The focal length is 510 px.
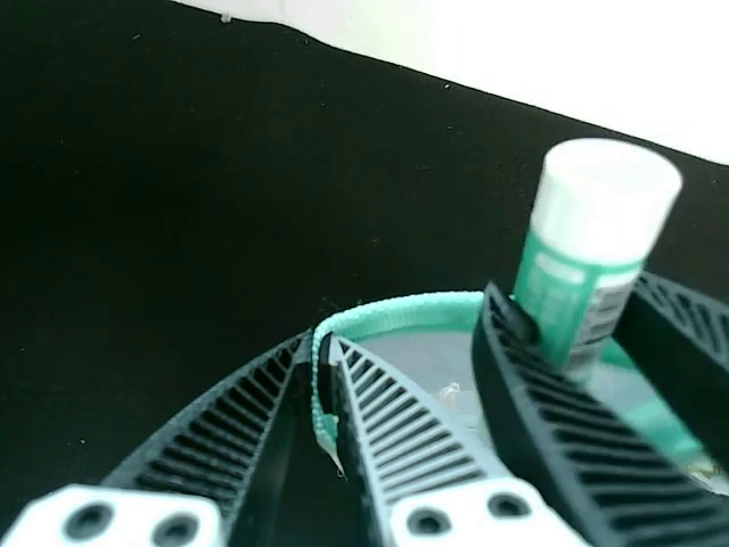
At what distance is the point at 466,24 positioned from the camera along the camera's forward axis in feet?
1.106

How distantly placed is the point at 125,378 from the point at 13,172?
0.444 ft

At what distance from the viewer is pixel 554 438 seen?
0.295 ft

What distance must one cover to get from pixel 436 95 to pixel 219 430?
28.1 centimetres

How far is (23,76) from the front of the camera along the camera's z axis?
31.7cm

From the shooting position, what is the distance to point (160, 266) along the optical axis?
0.288 meters

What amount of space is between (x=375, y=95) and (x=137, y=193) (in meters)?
0.155

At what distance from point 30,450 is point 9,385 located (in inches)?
1.38

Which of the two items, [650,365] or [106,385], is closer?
[650,365]

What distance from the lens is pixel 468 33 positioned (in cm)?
33.9

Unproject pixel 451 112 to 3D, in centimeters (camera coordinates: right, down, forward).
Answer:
(5.5, -10.0, 32.5)

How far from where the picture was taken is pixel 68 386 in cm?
26.9

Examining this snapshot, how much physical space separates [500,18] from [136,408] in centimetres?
31.8

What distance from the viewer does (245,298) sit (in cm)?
28.8

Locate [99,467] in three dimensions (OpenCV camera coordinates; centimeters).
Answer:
(-13.5, 10.0, 26.3)

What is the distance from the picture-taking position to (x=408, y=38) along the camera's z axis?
0.351 metres

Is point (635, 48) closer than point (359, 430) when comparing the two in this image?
No

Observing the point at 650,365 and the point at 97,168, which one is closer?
the point at 650,365

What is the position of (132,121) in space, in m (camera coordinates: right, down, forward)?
(-0.138, -0.089, 0.308)

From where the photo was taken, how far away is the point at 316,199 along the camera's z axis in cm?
30.2

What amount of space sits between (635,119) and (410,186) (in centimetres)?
16.1
